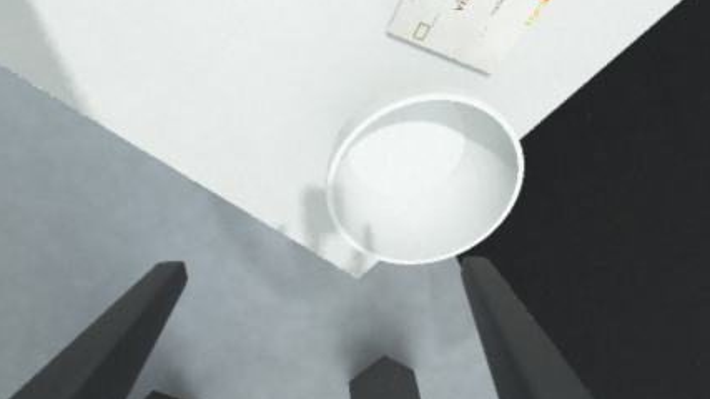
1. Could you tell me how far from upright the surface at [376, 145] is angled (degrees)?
90°
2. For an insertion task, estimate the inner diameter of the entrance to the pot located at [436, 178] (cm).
16 cm
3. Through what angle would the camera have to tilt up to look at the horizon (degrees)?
55°
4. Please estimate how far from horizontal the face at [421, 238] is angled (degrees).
81°
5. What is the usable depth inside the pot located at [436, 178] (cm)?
8 cm
